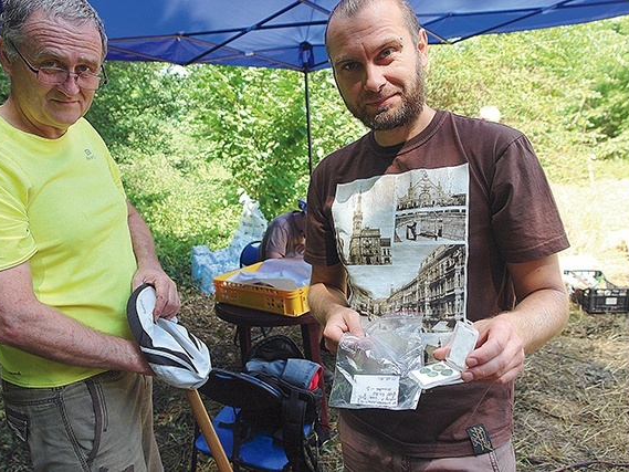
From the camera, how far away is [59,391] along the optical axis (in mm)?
1423

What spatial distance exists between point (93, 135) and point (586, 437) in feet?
11.8

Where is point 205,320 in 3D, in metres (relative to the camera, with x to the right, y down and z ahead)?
(-1.29, 0.99, 5.72)

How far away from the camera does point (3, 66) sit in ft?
4.67

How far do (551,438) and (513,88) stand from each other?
836 cm

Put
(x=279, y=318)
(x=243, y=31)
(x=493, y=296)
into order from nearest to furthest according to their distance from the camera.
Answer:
(x=493, y=296) < (x=279, y=318) < (x=243, y=31)

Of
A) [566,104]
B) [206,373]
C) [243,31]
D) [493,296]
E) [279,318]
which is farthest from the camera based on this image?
[566,104]

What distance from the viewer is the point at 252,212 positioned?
655 cm

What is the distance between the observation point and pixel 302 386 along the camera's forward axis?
2.65m

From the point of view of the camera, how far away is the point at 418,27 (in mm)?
1369

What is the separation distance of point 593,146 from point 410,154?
11.4 m

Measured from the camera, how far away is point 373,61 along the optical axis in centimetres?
130

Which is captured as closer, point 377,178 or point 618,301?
point 377,178

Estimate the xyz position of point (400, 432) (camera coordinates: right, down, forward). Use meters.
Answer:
(0.24, 0.54, 1.34)

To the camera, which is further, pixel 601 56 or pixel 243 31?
pixel 601 56

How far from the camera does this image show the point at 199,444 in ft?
8.28

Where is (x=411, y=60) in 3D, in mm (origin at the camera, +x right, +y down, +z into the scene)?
(263, -476, 1324)

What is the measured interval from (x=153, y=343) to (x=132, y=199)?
8.77 metres

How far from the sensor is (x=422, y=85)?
1.37 metres

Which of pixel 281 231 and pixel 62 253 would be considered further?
pixel 281 231

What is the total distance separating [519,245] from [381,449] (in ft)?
2.25

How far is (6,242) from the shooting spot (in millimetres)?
1234

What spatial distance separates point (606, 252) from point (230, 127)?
6.33m
